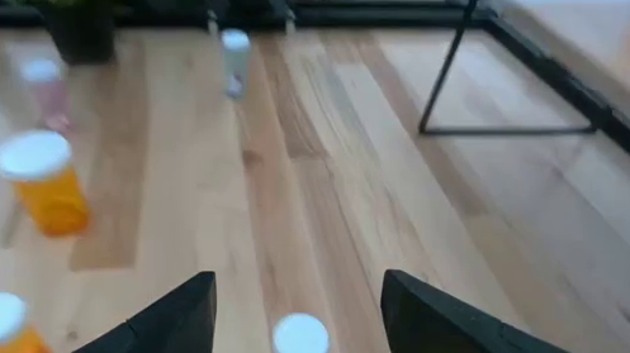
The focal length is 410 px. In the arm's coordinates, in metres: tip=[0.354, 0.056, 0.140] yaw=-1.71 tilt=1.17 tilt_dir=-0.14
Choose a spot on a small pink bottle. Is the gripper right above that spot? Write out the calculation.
Small pink bottle: pixel (301, 332)
Spot straight below the gripper: below the image
Offset right in the image ≈ 0.009 m
Offset up in the image ≈ 0.038 m
Image right, in the arm's axes = (cos(yaw), sin(yaw)) = (cos(-1.71), sin(-1.71)) = (-0.139, -0.990)
Image up, in the arm's axes = (-sin(yaw), cos(yaw)) = (0.990, -0.139)
Move = offset right × image right + offset up × image up = 0.009 × (-0.139, -0.990) + 0.038 × (0.990, -0.139) = (0.036, -0.014) m
New position = tip + move = (0.354, 0.056) + (0.036, -0.014) = (0.390, 0.042) m
Distance to move = √(0.036² + (-0.014)²) = 0.039 m
Lined up (within 0.02 m)? 0.039 ≥ 0.02, so no
